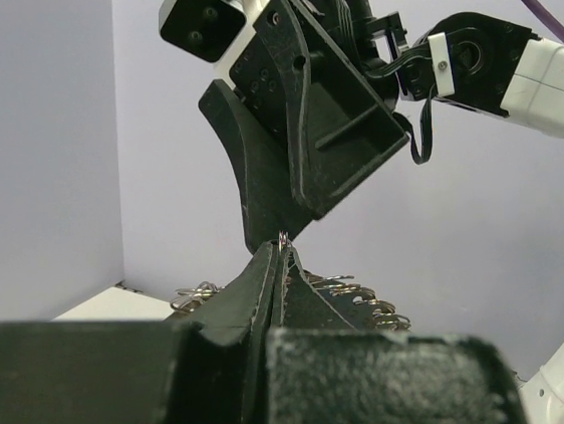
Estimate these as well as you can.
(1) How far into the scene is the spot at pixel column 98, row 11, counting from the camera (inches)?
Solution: 29.0 inches
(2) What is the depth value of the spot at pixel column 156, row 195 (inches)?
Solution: 33.3 inches
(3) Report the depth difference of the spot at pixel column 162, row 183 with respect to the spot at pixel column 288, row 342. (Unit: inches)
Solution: 31.5 inches
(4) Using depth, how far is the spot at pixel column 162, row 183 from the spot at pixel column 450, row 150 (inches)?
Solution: 22.2 inches
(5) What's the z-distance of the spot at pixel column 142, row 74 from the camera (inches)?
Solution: 30.9 inches
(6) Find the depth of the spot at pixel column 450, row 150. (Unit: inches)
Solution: 24.1 inches
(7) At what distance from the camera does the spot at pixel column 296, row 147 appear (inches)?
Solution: 6.4 inches
